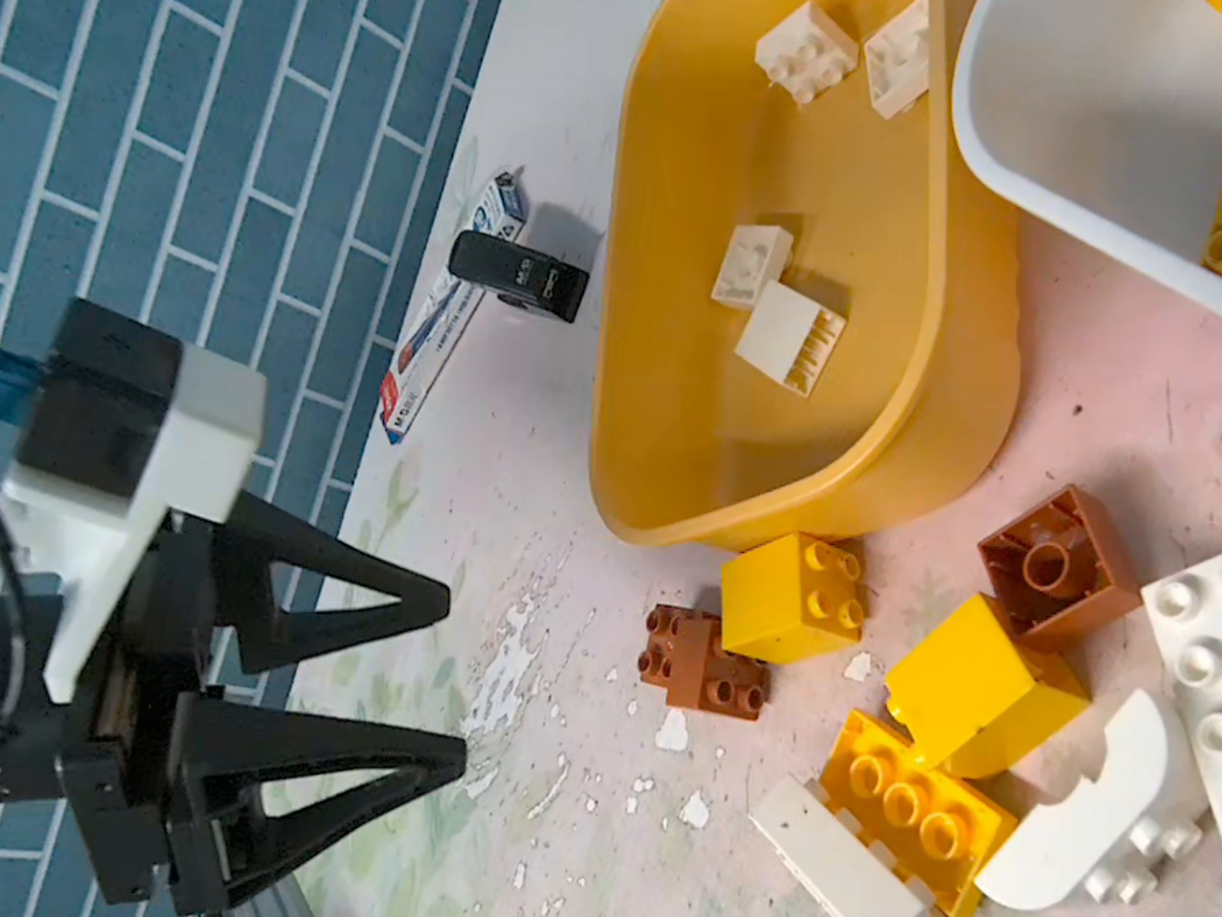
The yellow brick at pixel x=984, y=696, when compared with the yellow tub at pixel x=721, y=458 in the photo, sits on the right.
In distance from the camera, the yellow tub at pixel x=721, y=458 compared with the yellow brick at pixel x=984, y=696 is farther.
For the yellow brick at pixel x=984, y=696 versus the yellow tub at pixel x=721, y=458 in the camera frame, the vertical direction is down.
